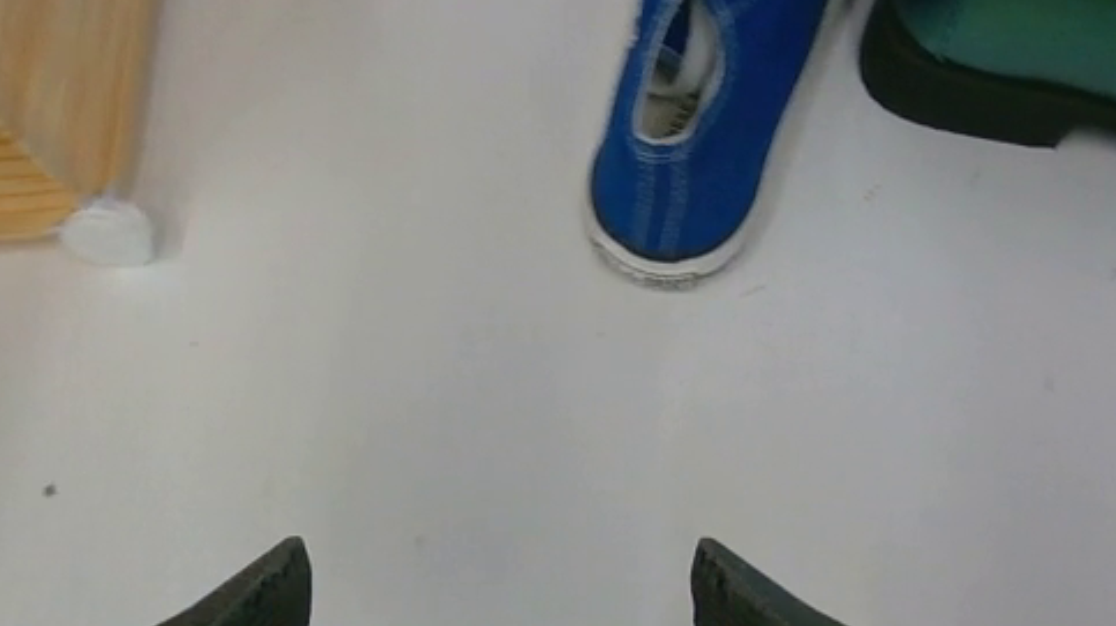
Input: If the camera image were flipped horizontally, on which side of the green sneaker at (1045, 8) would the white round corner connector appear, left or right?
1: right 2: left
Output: 1: right
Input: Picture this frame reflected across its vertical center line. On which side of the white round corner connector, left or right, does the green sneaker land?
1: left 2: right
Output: 1: left
